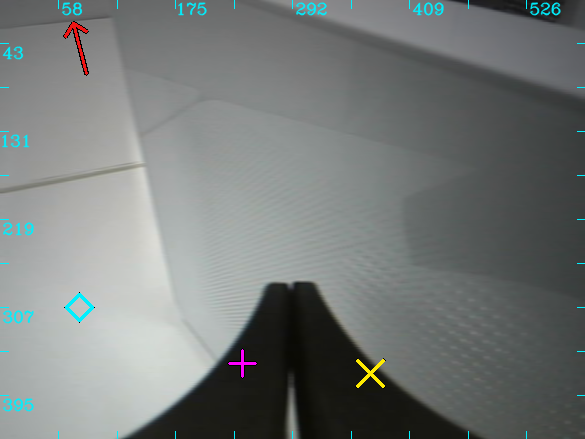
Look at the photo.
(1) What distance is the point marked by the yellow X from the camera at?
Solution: 7.8 centimeters
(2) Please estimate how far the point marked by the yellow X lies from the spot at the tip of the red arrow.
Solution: 105.4 centimeters
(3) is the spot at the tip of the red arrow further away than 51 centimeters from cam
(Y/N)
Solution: Y
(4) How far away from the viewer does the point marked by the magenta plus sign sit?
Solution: 7.9 centimeters
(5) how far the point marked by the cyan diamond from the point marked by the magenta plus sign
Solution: 31.7 centimeters
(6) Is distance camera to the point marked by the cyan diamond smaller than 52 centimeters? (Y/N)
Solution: Y
